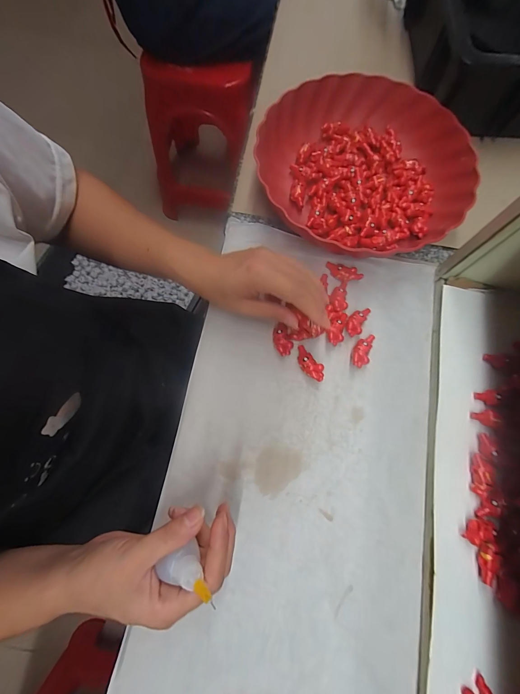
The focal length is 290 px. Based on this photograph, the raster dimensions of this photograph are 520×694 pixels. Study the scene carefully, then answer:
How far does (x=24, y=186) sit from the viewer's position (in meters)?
0.240

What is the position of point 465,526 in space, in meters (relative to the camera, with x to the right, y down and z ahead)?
(0.179, 0.157, 0.255)

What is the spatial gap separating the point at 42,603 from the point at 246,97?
1.045m

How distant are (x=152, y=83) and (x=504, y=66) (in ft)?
2.835

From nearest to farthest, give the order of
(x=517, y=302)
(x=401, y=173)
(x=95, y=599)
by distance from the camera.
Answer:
(x=95, y=599) < (x=517, y=302) < (x=401, y=173)

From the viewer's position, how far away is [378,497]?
27.6 centimetres

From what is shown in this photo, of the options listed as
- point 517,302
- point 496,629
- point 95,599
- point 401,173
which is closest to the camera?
point 95,599

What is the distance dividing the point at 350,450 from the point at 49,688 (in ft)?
2.932

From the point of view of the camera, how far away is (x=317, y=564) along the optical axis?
25.9 centimetres

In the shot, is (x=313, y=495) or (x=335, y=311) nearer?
(x=313, y=495)

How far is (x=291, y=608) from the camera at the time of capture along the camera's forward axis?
0.249 meters

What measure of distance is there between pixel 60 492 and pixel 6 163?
0.311 meters

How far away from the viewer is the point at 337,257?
1.118ft

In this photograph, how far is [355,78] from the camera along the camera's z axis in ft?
1.181

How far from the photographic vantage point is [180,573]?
192mm

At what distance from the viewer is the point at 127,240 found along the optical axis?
30.1cm

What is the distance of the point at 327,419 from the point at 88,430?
0.916 feet

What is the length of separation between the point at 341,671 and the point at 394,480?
156 mm

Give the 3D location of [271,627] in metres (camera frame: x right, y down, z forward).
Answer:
(0.009, 0.235, 0.245)

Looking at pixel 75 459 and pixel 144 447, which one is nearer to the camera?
pixel 75 459

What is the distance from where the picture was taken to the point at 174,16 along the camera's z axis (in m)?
0.679

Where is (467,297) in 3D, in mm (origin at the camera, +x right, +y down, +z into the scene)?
(226, -53, 318)

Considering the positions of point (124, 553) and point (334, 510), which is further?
point (334, 510)
